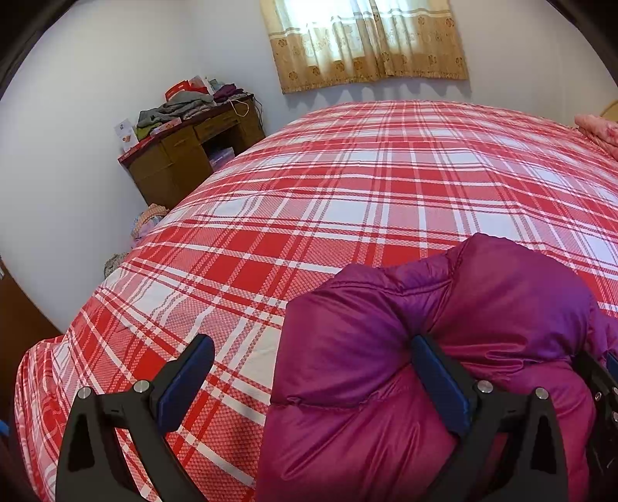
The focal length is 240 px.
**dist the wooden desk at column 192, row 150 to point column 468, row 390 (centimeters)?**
~167.4 cm

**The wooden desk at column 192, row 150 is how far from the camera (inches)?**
~50.3 in

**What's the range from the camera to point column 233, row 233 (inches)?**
~10.1 in

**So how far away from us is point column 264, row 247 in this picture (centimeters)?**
~22.4 cm

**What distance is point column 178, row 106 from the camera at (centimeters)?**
~123.2 cm

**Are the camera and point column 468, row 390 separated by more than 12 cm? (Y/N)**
N

